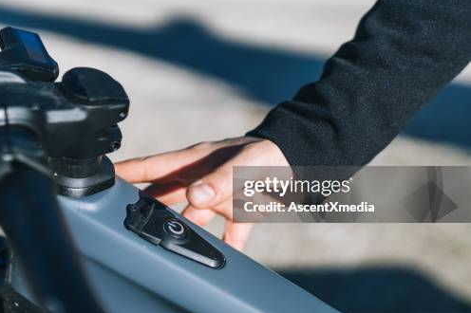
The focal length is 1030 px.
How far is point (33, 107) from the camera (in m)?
0.70
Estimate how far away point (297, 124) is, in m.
1.00
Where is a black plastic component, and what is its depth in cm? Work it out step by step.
Pixel: (170, 232)
Edges: (127, 206), (223, 265)
Apparent size = √((223 - 127)² + (265 - 206)²) = 113 px
Physical size ≈ 8.8 cm
Distance from the camera = focal length · physical size / apparent size = 1030 · 8.8 / 113 = 80.2 cm
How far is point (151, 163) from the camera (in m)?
1.01
